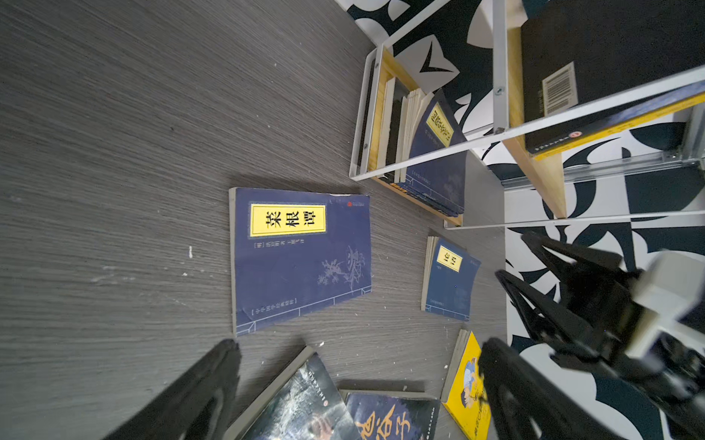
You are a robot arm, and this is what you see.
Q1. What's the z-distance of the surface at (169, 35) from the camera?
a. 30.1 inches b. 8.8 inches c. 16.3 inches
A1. b

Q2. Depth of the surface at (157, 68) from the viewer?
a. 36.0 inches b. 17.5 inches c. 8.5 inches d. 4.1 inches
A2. c

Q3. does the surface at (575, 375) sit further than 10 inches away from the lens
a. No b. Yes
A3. b

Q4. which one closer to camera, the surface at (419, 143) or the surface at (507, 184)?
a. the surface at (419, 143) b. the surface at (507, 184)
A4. a

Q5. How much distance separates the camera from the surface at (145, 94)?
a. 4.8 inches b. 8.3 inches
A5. b

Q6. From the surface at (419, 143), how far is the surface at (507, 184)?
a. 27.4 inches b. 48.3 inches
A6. a

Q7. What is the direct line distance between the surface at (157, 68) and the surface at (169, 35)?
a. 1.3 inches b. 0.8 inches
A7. a

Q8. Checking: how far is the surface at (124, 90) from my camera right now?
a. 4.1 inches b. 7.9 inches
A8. b

